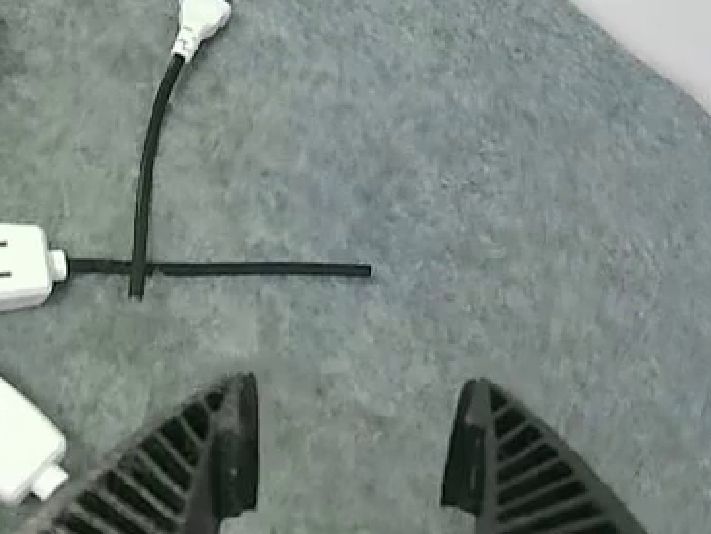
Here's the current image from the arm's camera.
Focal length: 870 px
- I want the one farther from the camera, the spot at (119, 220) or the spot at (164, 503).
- the spot at (119, 220)
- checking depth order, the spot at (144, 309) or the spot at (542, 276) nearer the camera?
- the spot at (144, 309)
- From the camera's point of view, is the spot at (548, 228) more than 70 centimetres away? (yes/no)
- no
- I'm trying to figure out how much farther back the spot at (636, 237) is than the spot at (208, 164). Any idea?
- roughly 8.8 centimetres
